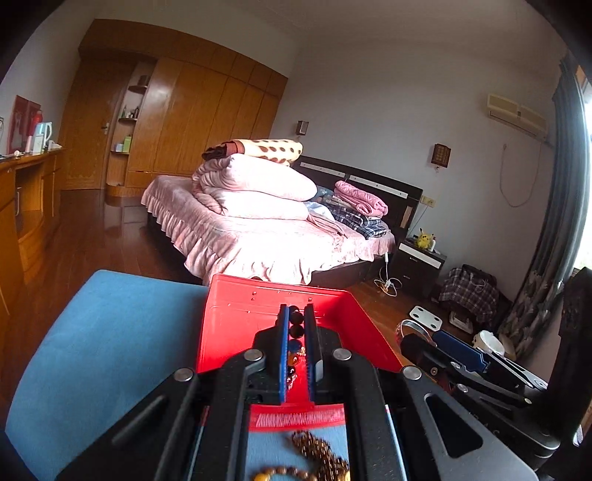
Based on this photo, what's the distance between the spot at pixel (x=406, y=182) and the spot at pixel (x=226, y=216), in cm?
213.1 cm

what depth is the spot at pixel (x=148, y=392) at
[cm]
The depth is 18.1 cm.

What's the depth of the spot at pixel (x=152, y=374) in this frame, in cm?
Estimated at 20.6 cm.

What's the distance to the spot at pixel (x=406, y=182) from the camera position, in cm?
The camera is 231.1 cm from the spot at pixel (x=406, y=182).

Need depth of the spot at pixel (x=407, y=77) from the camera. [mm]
I'd say 2046 mm.

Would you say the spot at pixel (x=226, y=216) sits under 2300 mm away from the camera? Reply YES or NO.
YES

